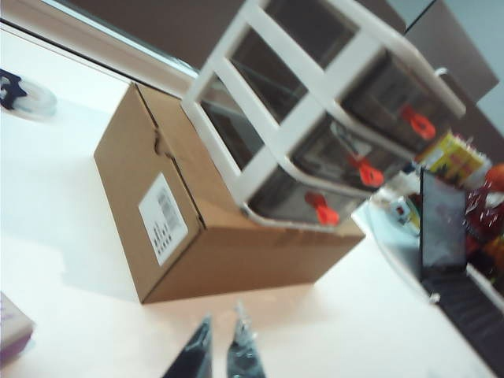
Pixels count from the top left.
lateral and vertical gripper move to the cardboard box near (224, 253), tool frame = 18 mm left, 96 mm down
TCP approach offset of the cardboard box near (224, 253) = 151 mm
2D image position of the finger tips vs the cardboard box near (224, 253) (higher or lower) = lower
